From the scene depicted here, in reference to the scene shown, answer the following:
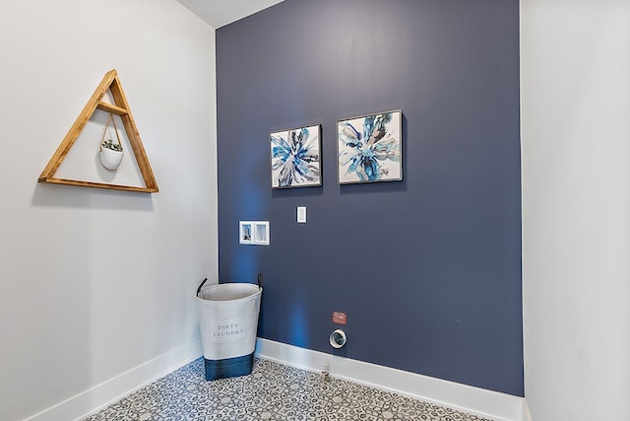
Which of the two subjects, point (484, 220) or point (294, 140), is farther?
point (294, 140)

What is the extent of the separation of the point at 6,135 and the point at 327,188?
1577 mm

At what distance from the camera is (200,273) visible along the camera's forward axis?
2.23 meters

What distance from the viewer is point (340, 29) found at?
6.18 feet

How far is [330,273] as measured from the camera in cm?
191

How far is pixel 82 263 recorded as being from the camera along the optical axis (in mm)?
1542

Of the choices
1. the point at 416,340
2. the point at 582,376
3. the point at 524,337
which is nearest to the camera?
the point at 582,376

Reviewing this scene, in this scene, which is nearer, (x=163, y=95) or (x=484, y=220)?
(x=484, y=220)

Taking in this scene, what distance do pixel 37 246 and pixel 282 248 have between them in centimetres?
129

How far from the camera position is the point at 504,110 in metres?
1.45

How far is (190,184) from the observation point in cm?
218

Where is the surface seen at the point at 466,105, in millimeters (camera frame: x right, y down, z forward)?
(790, -551, 1531)

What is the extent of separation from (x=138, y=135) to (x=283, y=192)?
3.11ft

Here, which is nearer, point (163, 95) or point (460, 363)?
point (460, 363)

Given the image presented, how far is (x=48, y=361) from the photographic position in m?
1.40

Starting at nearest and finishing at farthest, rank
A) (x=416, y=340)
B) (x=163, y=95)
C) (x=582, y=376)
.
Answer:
(x=582, y=376) → (x=416, y=340) → (x=163, y=95)

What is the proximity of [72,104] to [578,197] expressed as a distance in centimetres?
212

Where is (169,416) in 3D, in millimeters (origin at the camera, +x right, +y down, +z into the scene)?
(-739, 1047, 1491)

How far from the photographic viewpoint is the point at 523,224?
1.39 meters

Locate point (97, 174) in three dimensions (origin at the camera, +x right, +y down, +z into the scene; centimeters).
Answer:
(-120, -20, 162)

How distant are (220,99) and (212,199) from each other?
820 millimetres

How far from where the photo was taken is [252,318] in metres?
1.90

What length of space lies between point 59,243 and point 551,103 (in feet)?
7.10
